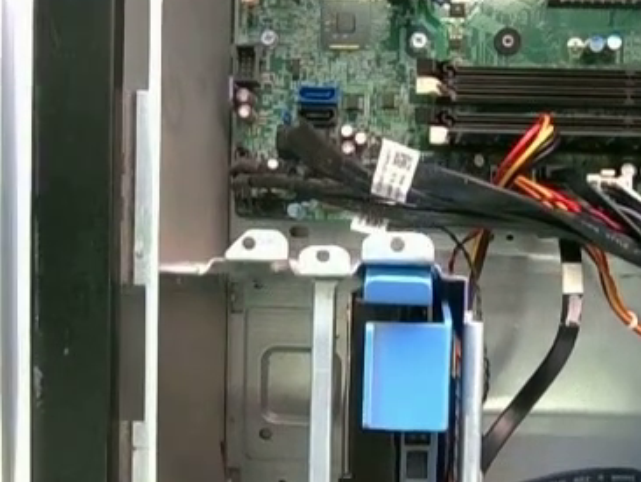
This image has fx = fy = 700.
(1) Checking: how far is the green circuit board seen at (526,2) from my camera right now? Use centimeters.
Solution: Looks like 30.3 centimeters.
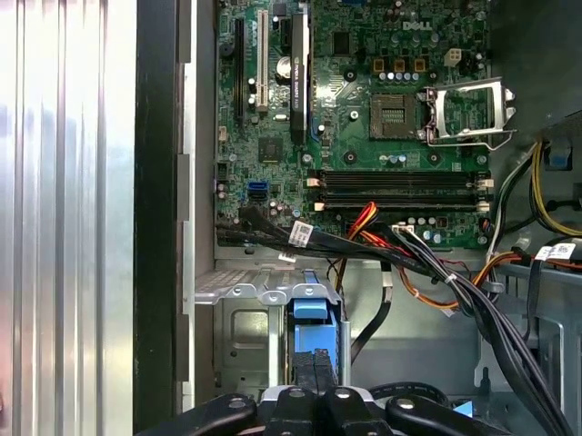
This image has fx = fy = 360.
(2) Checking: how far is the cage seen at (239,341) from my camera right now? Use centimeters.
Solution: Looks like 33.3 centimeters.
